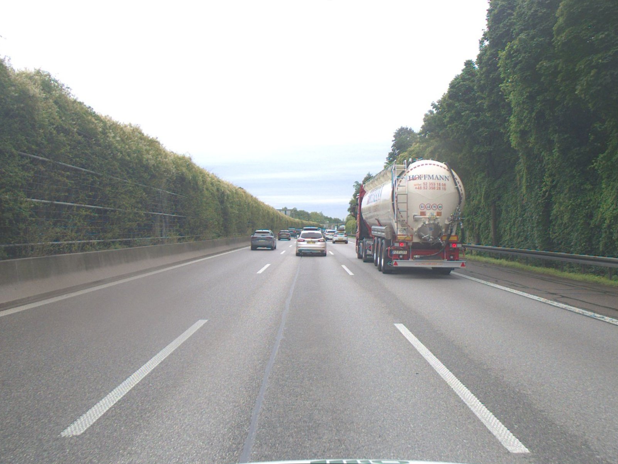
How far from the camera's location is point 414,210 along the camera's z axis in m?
19.3

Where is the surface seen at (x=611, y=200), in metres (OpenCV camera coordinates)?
(10.74, -1.08, 21.86)

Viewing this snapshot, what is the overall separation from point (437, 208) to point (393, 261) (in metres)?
2.84

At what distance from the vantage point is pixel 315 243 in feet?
116

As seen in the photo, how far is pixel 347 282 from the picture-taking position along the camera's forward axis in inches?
733

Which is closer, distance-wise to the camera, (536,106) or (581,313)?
(581,313)

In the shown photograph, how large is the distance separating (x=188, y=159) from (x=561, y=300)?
75.7 ft

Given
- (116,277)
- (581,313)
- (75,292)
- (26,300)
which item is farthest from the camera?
(116,277)

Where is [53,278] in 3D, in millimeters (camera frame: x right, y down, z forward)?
(-5805, 1012, 14391)

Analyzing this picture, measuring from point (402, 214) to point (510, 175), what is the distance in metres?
18.5

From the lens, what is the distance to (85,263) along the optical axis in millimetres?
16581

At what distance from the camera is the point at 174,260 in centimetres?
2649

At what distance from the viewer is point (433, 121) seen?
4096cm

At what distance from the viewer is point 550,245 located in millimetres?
28797

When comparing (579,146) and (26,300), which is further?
(579,146)

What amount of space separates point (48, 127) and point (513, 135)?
762 inches

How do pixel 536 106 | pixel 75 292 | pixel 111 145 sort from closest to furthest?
pixel 75 292 < pixel 111 145 < pixel 536 106

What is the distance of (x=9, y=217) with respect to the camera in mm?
13359

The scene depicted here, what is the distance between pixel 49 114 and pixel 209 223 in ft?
78.2

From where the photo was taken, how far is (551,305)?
13098mm

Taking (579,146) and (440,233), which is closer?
(440,233)

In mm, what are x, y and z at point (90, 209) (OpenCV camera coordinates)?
(-6616, -640, 19098)

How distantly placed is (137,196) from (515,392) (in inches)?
757
